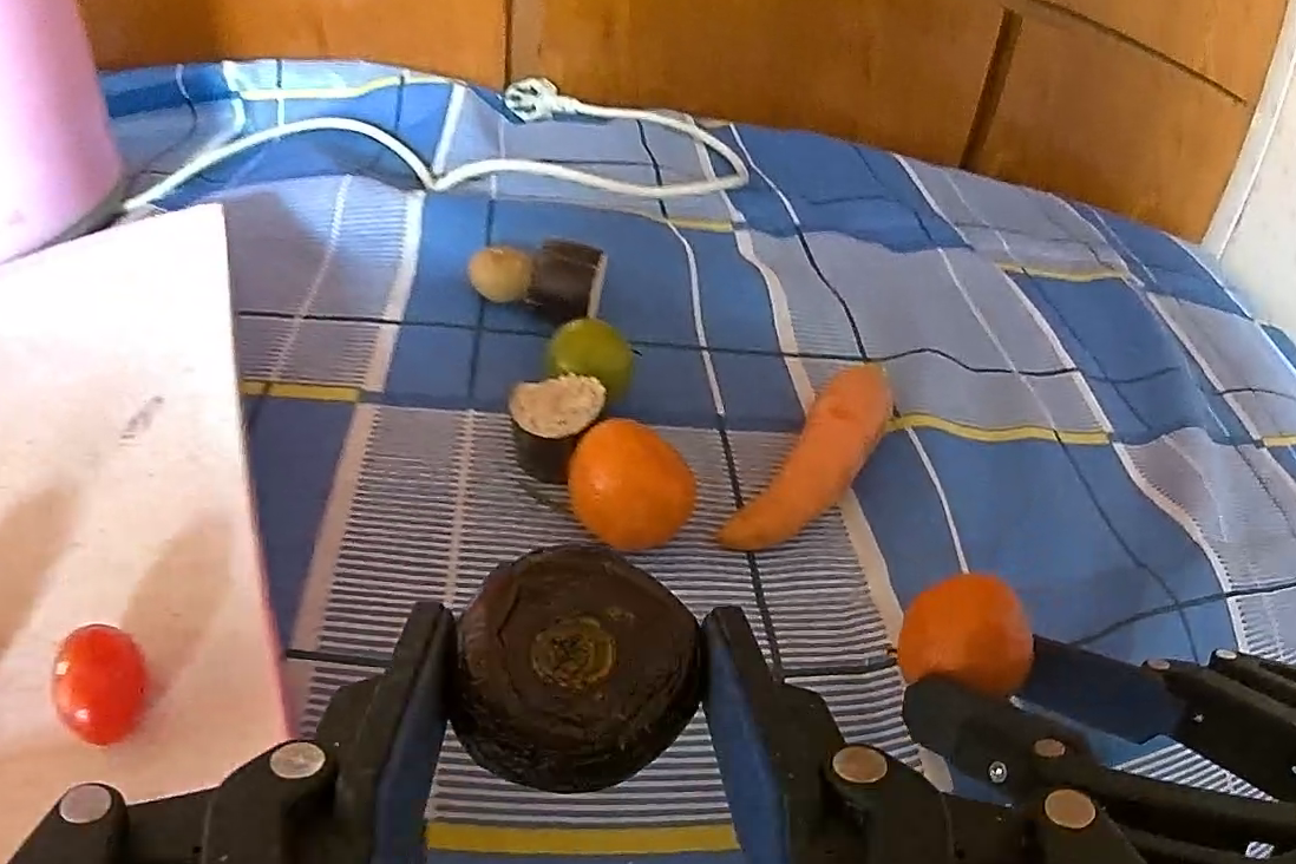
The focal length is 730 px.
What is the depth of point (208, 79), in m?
0.423
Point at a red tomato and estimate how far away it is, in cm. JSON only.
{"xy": [98, 682], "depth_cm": 14.2}
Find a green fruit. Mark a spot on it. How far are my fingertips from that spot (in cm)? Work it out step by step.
Where the fingertips would meet: at (572, 621), depth: about 13.1 cm
Green fruit: at (583, 347), depth: about 25.3 cm
Ahead = object depth - fingertip depth = 25.3 - 13.1 = 12.2 cm
Right of the fingertips: about 0.4 cm
Down from the fingertips: about -6.4 cm
Distance = sqrt(ahead^2 + right^2 + down^2) = sqrt(12.2^2 + 0.4^2 + (-6.4)^2) = 13.8 cm
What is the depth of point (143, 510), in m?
0.206
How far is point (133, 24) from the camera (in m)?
0.405
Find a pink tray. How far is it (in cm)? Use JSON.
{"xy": [39, 464], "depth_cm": 21.6}
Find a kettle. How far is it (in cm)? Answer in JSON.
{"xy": [13, 165], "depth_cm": 27.1}
